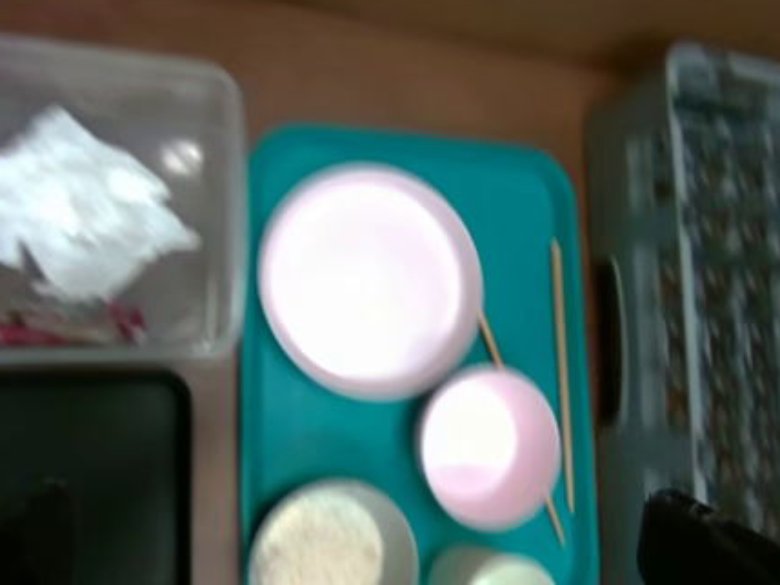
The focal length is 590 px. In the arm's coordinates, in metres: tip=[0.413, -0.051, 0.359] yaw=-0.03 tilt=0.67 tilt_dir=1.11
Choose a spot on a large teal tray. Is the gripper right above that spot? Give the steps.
Large teal tray: at (317, 435)
Spot straight below the gripper: (203, 412)
Gap right in the picture ≈ 0.087 m
Gap up in the picture ≈ -0.017 m
Picture right, in the arm's axes = (cos(yaw), sin(yaw)) = (cos(-0.03), sin(-0.03)) = (1.000, -0.030)
Picture up, in the arm's axes = (-sin(yaw), cos(yaw)) = (0.030, 1.000)
Move = gap right * picture right + gap up * picture up = 0.087 * (1.000, -0.030) + (-0.017) * (0.030, 1.000) = (0.086, -0.020) m
New position = tip + move = (0.413, -0.051) + (0.086, -0.020) = (0.499, -0.071) m
Distance to move = sqrt(0.086^2 + (-0.020)^2) = 0.088 m
Lined up (within 0.02 m)? 0.088 >= 0.02, so no
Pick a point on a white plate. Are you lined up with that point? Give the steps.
White plate: at (370, 267)
Spot straight below the gripper: (203, 412)
Gap right in the picture ≈ 0.129 m
Gap up in the picture ≈ 0.118 m
Picture right, in the arm's axes = (cos(yaw), sin(yaw)) = (cos(-0.03), sin(-0.03)) = (1.000, -0.030)
Picture up, in the arm's axes = (-sin(yaw), cos(yaw)) = (0.030, 1.000)
Move = gap right * picture right + gap up * picture up = 0.129 * (1.000, -0.030) + 0.118 * (0.030, 1.000) = (0.133, 0.114) m
New position = tip + move = (0.413, -0.051) + (0.133, 0.114) = (0.546, 0.063) m
Distance to move = sqrt(0.133^2 + 0.114^2) = 0.175 m
Lined up (within 0.02 m)? 0.175 >= 0.02, so no
